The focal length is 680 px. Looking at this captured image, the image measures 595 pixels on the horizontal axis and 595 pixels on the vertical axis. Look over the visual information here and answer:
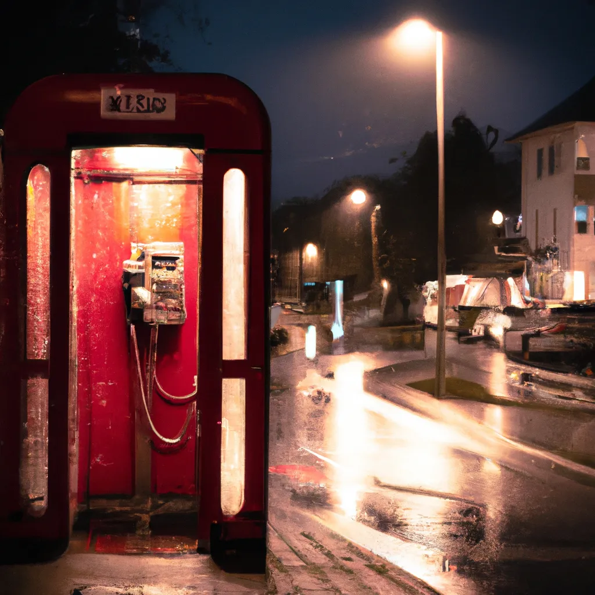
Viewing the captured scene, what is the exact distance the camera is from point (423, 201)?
47.4 meters

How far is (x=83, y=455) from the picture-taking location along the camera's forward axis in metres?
4.91

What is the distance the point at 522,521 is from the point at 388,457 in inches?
109

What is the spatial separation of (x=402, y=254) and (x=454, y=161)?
32.4ft

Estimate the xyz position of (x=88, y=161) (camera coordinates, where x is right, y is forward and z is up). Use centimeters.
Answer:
(-151, 493, 98)

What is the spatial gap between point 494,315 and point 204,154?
27.1 meters

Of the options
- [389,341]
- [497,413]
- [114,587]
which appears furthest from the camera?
[389,341]

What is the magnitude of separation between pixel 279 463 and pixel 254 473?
4565 millimetres

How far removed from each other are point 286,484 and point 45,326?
4.08m

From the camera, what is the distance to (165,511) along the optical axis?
197 inches

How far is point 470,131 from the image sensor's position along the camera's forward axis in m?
45.6

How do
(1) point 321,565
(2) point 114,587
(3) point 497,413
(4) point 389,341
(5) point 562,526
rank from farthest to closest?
1. (4) point 389,341
2. (3) point 497,413
3. (5) point 562,526
4. (1) point 321,565
5. (2) point 114,587

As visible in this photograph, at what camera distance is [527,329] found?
23.1 metres

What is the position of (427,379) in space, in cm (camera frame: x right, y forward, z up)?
(313, 1647, -197)

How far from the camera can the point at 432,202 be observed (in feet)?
155

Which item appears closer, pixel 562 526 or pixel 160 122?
pixel 160 122

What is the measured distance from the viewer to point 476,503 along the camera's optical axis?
22.0ft

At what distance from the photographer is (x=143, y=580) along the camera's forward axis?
3828 millimetres

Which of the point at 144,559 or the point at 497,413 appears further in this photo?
the point at 497,413

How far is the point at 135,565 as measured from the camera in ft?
13.2

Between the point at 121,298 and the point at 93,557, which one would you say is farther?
the point at 121,298

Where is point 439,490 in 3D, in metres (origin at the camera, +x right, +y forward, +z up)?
(1.49, 7.17, -2.03)

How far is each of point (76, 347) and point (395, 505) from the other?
344cm
